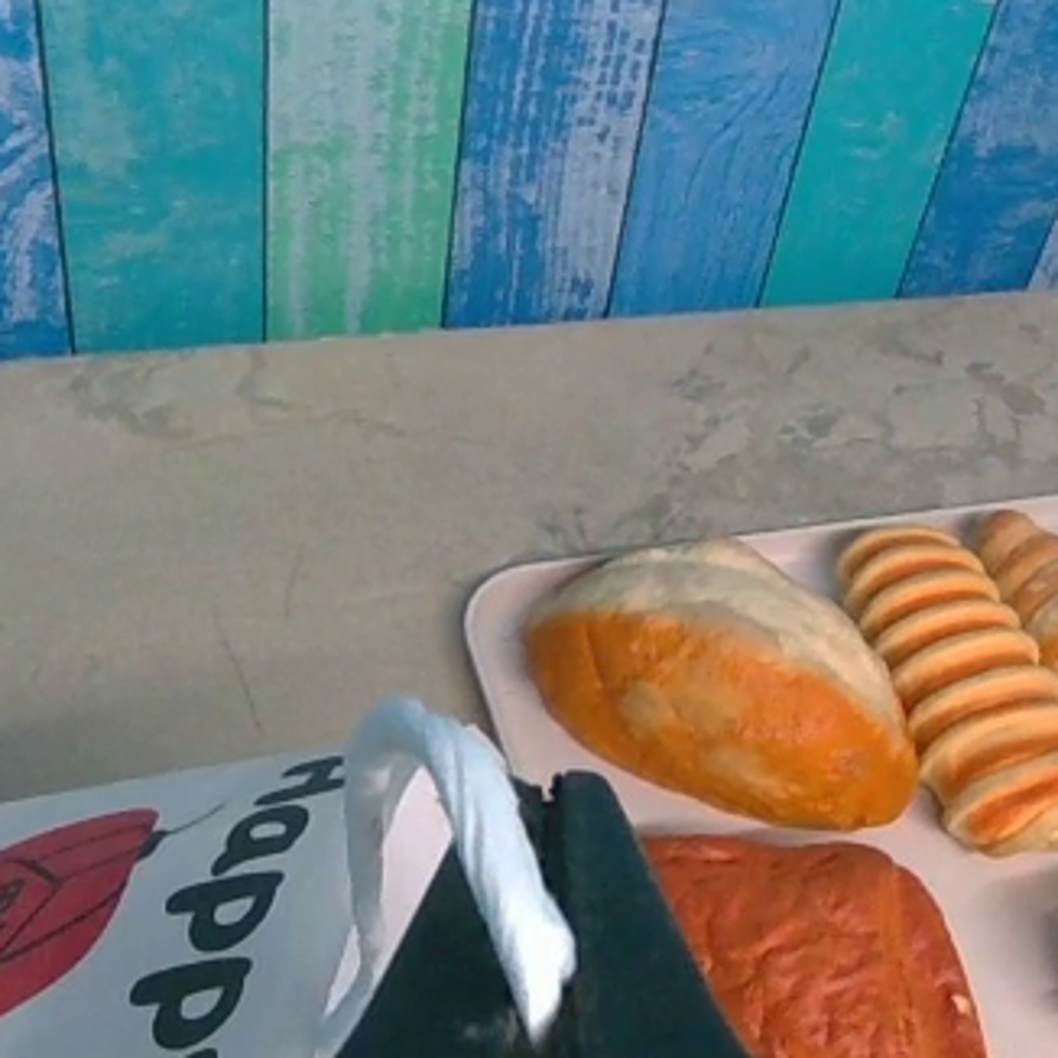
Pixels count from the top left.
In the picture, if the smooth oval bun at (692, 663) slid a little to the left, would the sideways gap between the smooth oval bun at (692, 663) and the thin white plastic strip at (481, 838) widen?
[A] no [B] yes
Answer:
[A] no
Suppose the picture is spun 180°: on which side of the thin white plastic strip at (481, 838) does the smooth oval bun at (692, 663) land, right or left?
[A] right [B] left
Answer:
[B] left
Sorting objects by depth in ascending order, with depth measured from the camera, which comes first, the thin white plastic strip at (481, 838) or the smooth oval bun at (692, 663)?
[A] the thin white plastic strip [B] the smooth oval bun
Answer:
[A] the thin white plastic strip
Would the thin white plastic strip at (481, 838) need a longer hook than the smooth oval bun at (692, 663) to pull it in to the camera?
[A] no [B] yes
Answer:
[A] no
